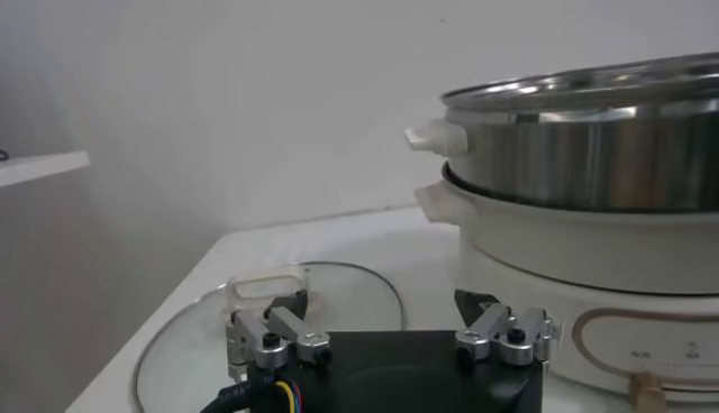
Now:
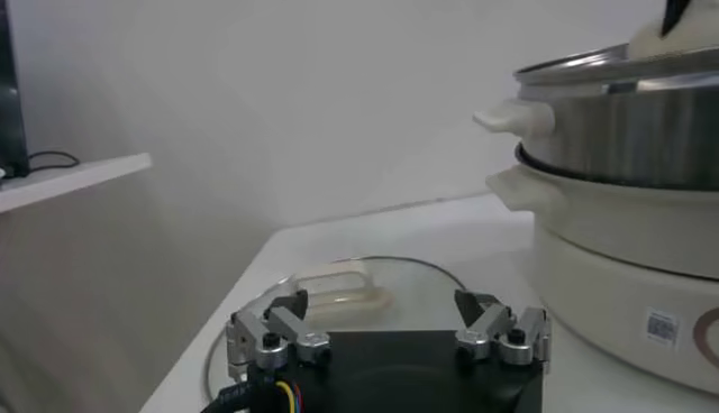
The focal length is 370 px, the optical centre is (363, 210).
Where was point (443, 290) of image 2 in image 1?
[378, 295]
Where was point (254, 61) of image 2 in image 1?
[207, 63]
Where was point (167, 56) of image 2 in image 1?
[115, 52]
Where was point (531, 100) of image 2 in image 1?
[452, 122]
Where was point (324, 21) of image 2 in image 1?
[278, 30]
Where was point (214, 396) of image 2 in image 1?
[140, 399]
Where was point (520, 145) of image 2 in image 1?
[447, 163]
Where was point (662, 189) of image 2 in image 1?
[550, 208]
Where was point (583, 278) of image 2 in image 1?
[494, 286]
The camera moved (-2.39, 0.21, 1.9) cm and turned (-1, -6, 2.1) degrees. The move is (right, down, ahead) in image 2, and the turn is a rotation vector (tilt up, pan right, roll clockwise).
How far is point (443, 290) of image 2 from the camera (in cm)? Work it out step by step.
In image 1: (378, 295)
Lens distortion: small
With the camera's turn undone = (378, 295) rotated by (1, 6, -2.1) degrees = (420, 288)
Shift in x = 420 - 443 = -23 px
Pixels from centre = 420 - 363 = 57 px
Depth = (focal length * move right - pixels from centre * move ahead) / shift = (370 * (-2.39) - 57 * 1.9) / (-23) = (-884.3 - 108.3) / (-23) = -992.6 / (-23) = 43.2 cm
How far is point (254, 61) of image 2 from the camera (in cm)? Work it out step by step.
In image 1: (207, 63)
Lens distortion: small
With the camera's turn undone = (207, 63) rotated by (1, 6, -2.1) degrees = (245, 66)
Shift in x = 245 - 254 = -9 px, too small to triangulate
Depth: about 64.2 cm
